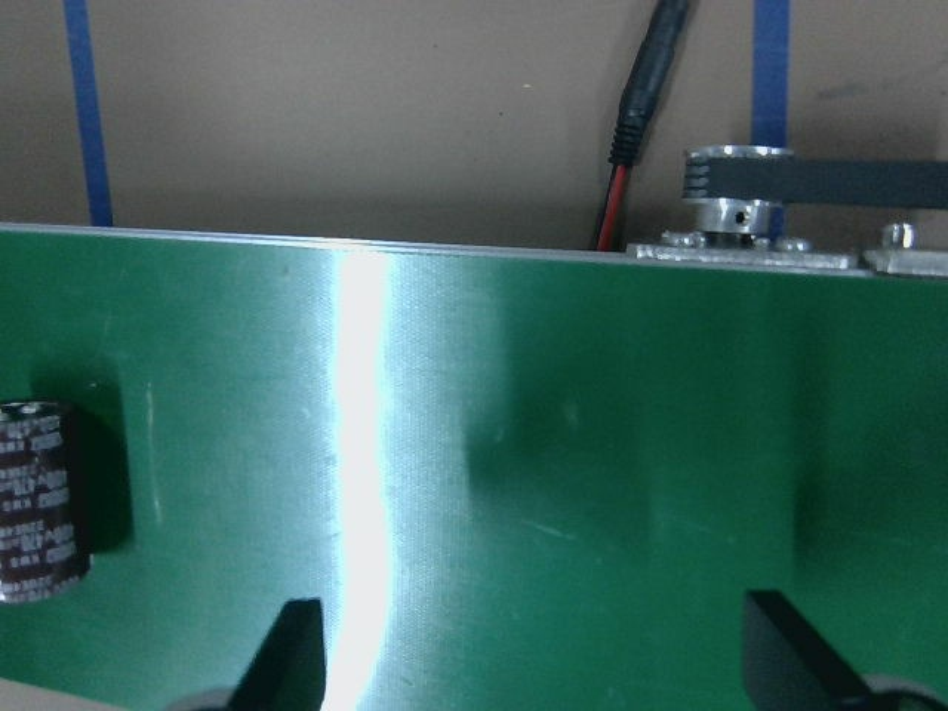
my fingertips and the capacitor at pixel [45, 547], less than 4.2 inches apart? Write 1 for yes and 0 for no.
0

